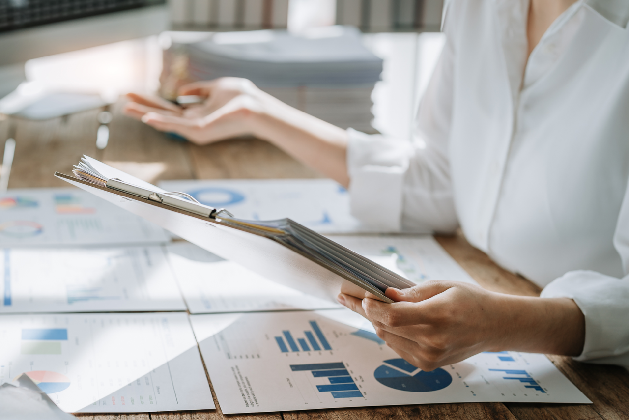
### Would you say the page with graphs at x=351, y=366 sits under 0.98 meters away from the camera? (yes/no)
Yes.

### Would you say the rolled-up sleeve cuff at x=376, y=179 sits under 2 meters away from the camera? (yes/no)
Yes.

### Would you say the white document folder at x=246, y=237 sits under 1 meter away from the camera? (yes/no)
Yes.

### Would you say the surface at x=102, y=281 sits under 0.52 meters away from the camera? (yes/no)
No.

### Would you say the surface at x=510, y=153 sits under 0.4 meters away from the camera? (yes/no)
No.

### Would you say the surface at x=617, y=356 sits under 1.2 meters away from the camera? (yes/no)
Yes.

